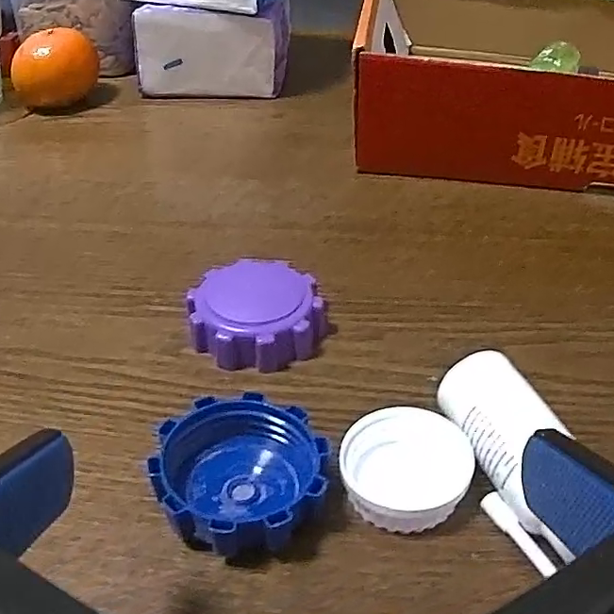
> With y measured downward from the top of the image, whose center has the higher y number, the blue cap at 237,469 or the purple cap at 253,311?
the blue cap
> If the gripper ignored the item closer to the image's bottom edge, which of the purple cap at 253,311 or the blue cap at 237,469 would it pick?
the purple cap
